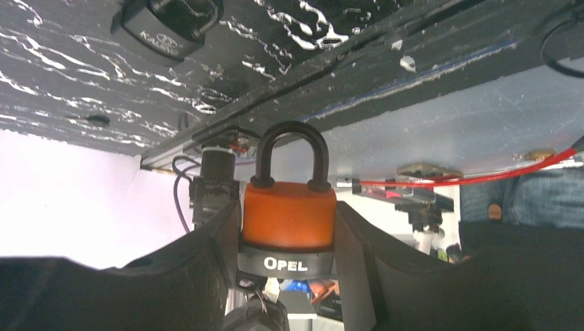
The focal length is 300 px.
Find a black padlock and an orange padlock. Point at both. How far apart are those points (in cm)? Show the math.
Black padlock: at (157, 29), depth ≈ 22.3 cm
Orange padlock: at (288, 208), depth ≈ 13.3 cm
Difference across the image ≈ 15.8 cm
Depth difference = 22.3 − 13.3 = 9.0 cm
Distance = √(difference across the image² + depth difference²) = √(15.8² + 9.0²) = 18.2 cm
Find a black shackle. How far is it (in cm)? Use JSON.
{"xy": [288, 127], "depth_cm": 13.7}
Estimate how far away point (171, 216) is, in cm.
80.2
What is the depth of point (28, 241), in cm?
59.4
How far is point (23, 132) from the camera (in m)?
0.55
